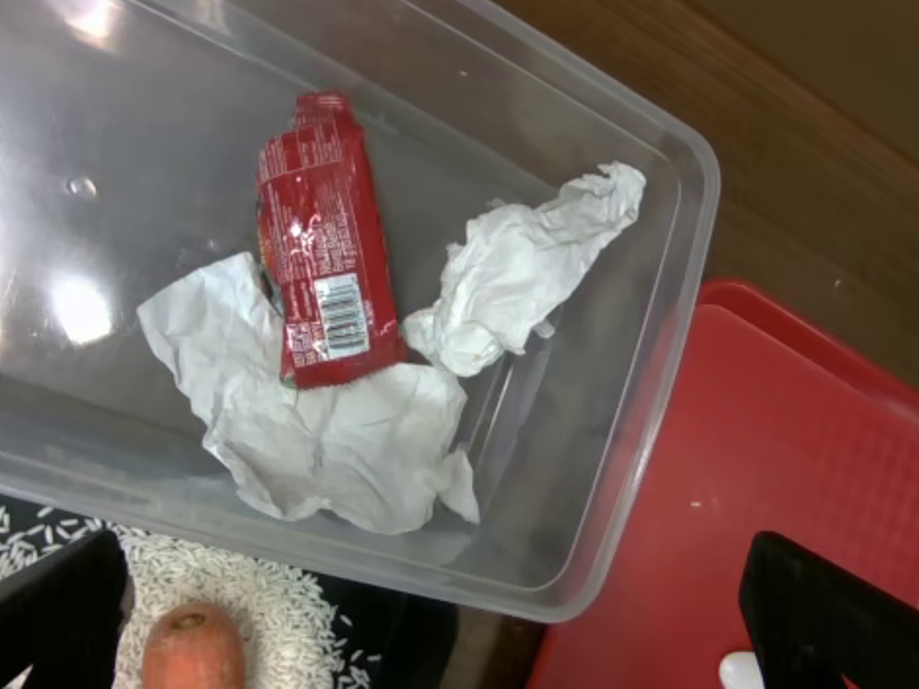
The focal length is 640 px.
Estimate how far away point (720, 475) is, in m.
0.367
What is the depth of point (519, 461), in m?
0.303
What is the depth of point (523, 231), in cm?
28.3
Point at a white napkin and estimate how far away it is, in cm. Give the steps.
Pixel: (336, 447)
Edge pixels: (139, 314), (476, 515)
Apparent span = √((476 − 139)² + (515 − 314)²) = 392 px
Real span ≈ 16.2 cm
Depth = focal length × real span / apparent span = 640 × 16.2 / 392 = 26.4 cm
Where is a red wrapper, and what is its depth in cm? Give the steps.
Pixel: (319, 229)
Edge pixels: (294, 119), (347, 381)
Apparent span = √((347 − 294)² + (381 − 119)²) = 267 px
Real span ≈ 10.9 cm
Depth = focal length × real span / apparent span = 640 × 10.9 / 267 = 26.1 cm
